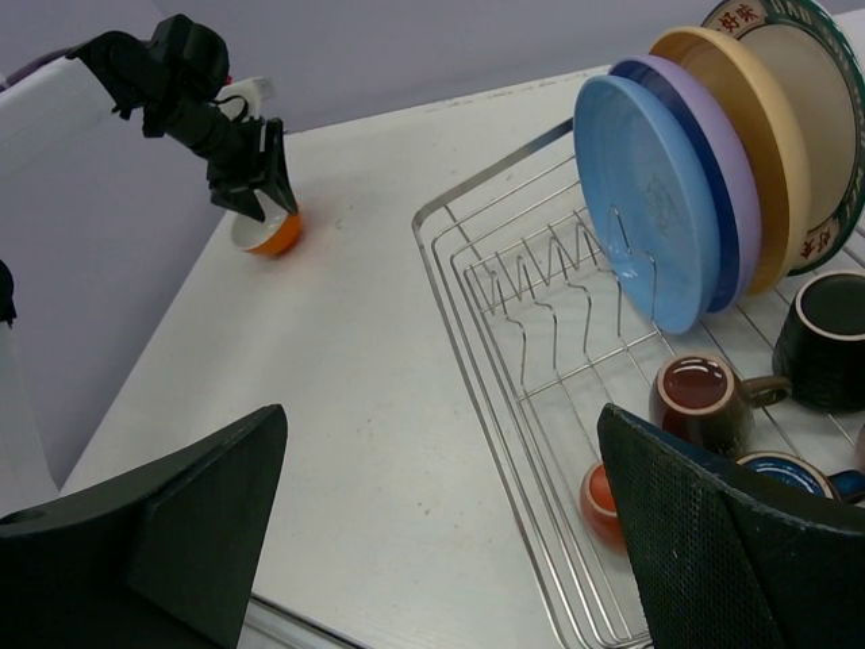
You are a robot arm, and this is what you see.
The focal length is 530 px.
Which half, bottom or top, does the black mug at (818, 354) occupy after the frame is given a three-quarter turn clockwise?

top

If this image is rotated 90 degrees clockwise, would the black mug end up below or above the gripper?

below

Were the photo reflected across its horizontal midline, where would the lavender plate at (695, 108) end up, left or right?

right

